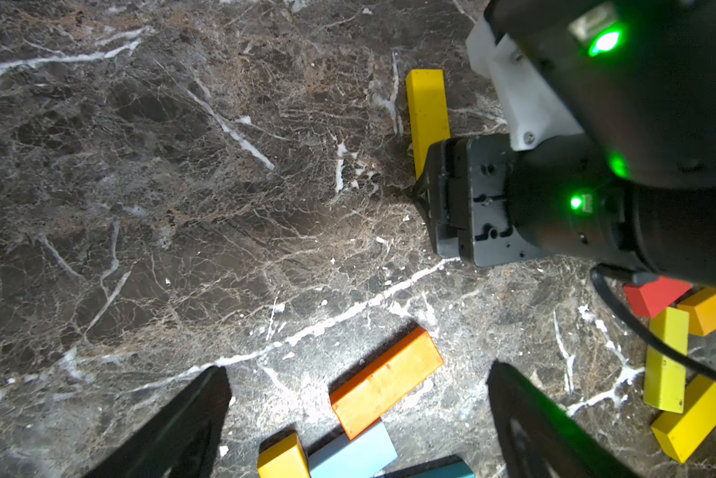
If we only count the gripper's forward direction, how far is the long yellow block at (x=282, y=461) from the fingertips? 43 mm
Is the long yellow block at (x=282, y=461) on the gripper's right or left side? left
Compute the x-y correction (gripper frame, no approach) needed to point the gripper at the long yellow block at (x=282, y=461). 50 mm left, then 145 mm down
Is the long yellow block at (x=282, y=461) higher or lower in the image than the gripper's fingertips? lower
